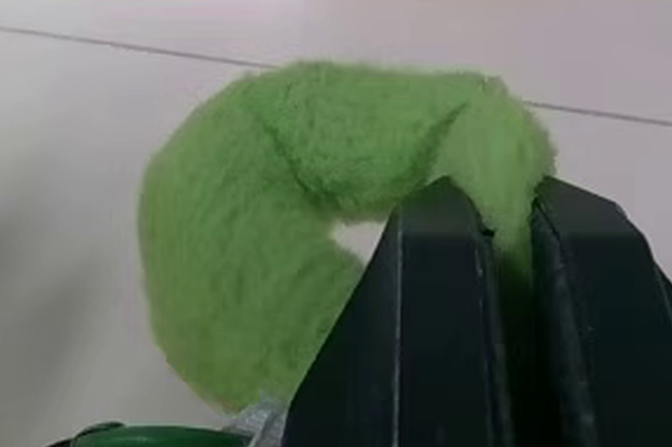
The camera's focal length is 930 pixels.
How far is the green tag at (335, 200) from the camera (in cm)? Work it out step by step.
Physical size: about 4.7 cm
Opposite edges: (148, 299), (524, 102)
Size in the image = sqrt((524 - 148)^2 + (299 - 102)^2) = 424 px
Distance = focal length * physical size / size in the image = 930 * 4.7 / 424 = 10.3 cm
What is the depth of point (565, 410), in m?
0.07
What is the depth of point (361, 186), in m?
0.10
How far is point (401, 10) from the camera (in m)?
0.34
